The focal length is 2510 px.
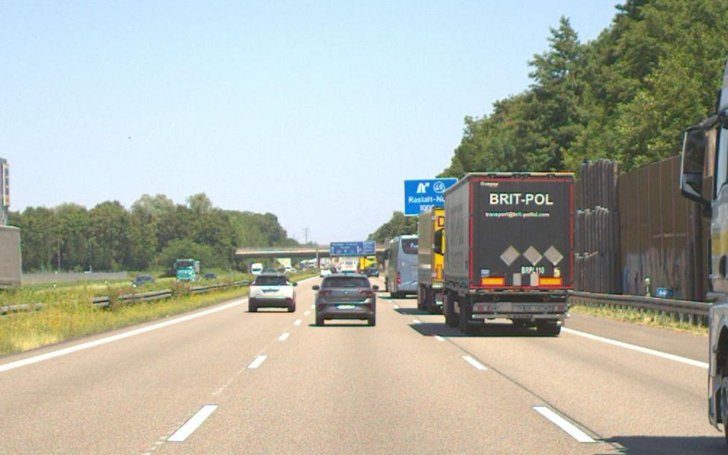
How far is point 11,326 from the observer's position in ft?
160

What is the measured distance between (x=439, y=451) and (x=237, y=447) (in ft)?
5.63

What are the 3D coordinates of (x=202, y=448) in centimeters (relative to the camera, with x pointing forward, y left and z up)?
(2105, 136, -183)

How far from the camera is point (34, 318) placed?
53.7 meters

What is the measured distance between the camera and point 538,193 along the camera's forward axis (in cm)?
5998

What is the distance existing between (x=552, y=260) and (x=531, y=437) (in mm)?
37585

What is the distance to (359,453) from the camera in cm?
2030

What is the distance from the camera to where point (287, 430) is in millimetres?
23495

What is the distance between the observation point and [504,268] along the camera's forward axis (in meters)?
59.8

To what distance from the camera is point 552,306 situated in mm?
60206

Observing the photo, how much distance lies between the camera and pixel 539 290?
62.4m

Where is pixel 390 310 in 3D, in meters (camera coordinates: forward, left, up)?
(71.70, -0.76, -2.35)

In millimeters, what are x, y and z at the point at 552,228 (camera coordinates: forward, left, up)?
(59975, -4491, -18)

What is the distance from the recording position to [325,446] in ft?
69.7
